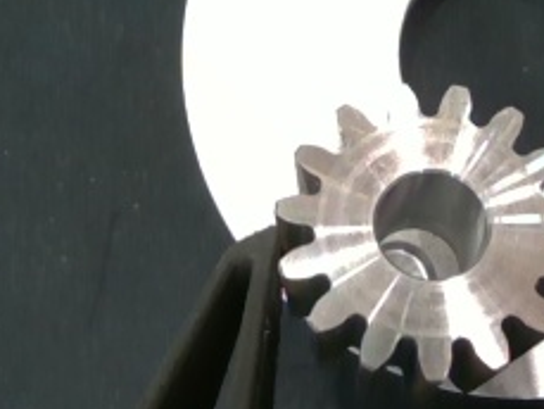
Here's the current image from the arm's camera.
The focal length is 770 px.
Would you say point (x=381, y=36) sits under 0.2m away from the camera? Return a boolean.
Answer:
True
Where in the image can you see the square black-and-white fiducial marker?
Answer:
Not found.
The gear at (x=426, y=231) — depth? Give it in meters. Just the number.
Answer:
0.122
